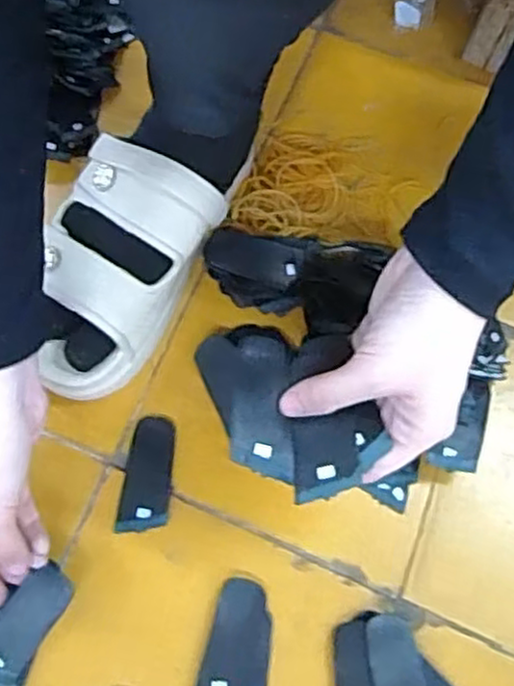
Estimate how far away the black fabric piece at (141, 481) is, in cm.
47.6
